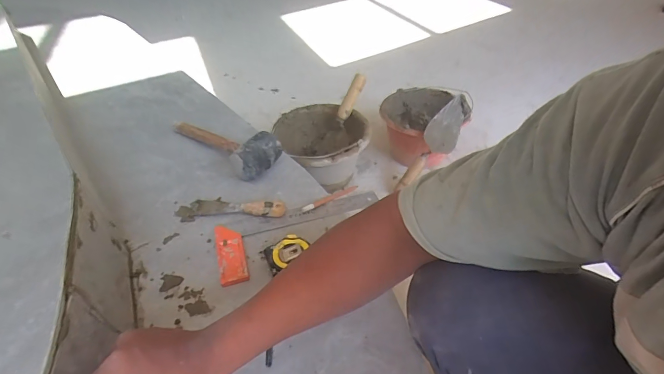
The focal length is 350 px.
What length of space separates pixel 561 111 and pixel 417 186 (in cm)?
14.2

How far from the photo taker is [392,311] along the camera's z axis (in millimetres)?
498

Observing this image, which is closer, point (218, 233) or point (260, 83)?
point (218, 233)

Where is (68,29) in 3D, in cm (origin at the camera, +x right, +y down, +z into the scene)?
(-100.6, -60.1, 133.5)

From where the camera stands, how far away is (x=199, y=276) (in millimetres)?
540

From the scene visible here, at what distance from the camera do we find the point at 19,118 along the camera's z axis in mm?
559

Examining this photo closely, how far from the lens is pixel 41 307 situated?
12.55 inches

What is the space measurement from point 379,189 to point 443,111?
261mm

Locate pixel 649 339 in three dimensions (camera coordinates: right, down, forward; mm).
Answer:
(170, 82, 188)

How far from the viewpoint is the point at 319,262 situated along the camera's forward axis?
1.154 feet

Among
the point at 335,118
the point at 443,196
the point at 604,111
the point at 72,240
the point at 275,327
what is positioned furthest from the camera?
the point at 335,118

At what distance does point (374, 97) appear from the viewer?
1374 millimetres

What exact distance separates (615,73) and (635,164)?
6.7 centimetres

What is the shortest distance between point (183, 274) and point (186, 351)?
0.240 metres

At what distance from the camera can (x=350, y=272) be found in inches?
13.54

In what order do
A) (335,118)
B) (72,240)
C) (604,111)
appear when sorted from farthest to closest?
(335,118) → (72,240) → (604,111)

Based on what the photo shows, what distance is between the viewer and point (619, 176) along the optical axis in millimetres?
198

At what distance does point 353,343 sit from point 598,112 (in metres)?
0.381

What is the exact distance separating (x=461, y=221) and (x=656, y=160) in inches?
5.20

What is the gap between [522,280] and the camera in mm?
308

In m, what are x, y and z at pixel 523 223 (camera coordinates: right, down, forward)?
(0.142, 0.027, 0.261)

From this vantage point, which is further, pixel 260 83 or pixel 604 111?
pixel 260 83

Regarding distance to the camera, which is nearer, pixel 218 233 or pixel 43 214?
pixel 43 214
